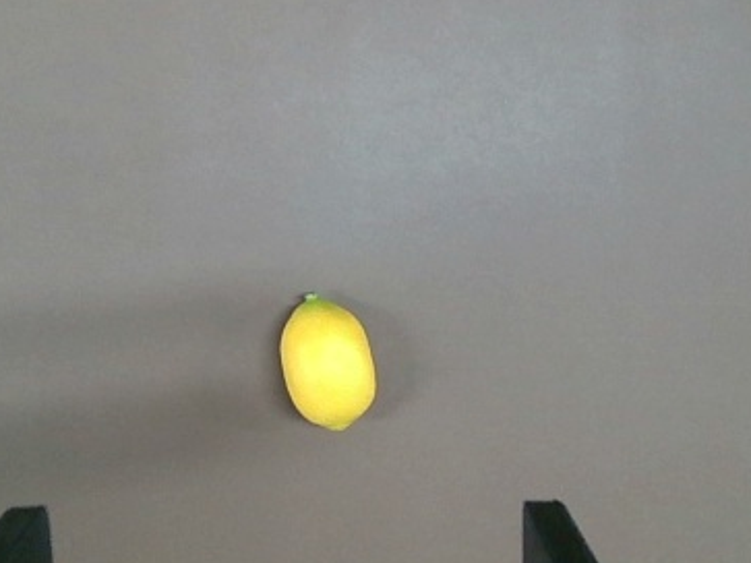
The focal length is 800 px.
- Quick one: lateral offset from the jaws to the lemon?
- right by 0.3 cm
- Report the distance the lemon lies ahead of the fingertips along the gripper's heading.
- 35.8 cm
